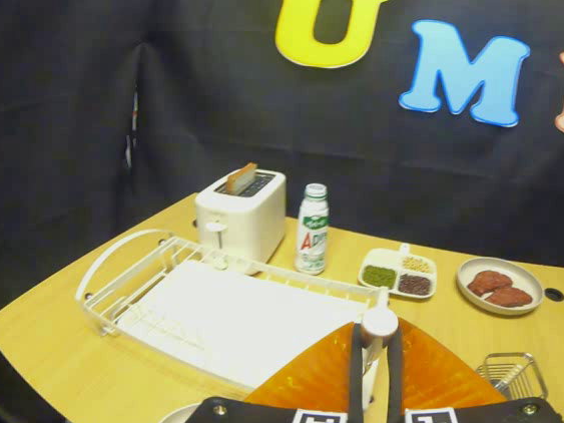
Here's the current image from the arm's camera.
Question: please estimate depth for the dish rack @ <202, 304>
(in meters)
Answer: 0.516

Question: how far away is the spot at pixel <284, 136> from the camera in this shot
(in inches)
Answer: 37.7

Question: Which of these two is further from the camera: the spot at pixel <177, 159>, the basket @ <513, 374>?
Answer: spot at pixel <177, 159>

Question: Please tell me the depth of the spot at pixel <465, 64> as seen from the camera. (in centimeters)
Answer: 72.0

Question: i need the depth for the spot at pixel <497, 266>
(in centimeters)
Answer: 60.1

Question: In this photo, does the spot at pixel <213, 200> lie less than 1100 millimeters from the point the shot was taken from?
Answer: Yes.

